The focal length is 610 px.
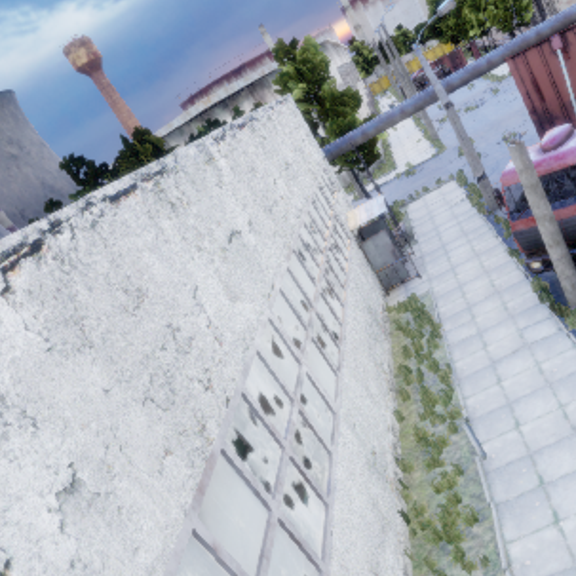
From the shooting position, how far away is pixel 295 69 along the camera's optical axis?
102 feet

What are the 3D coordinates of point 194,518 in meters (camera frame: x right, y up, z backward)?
(-0.87, -2.24, -5.93)

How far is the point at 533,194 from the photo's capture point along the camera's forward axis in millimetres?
13855

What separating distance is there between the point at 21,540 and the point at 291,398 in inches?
228

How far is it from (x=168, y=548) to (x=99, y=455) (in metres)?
1.00

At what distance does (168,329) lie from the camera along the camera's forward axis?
7.36 meters

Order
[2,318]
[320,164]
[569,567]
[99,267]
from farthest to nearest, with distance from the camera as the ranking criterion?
1. [320,164]
2. [569,567]
3. [99,267]
4. [2,318]

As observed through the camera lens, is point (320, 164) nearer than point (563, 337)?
No

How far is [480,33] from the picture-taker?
72.8 meters

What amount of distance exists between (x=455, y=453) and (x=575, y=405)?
9.12 ft

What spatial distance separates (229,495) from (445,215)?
58.0 feet

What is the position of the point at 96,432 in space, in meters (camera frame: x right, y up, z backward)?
(-1.56, -1.24, -5.39)

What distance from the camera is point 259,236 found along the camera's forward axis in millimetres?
12414

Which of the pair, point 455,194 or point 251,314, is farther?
point 455,194

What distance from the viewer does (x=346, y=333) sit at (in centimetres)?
1488

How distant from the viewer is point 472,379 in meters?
14.9

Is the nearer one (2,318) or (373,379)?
(2,318)

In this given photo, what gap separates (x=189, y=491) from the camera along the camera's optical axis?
6023mm

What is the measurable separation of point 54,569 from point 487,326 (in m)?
14.6

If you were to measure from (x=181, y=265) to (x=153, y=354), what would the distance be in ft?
6.72

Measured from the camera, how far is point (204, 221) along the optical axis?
10.2 m

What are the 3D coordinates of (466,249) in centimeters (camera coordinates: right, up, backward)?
(703, 147, -2321)

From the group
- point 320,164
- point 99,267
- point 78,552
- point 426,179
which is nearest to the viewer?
point 78,552
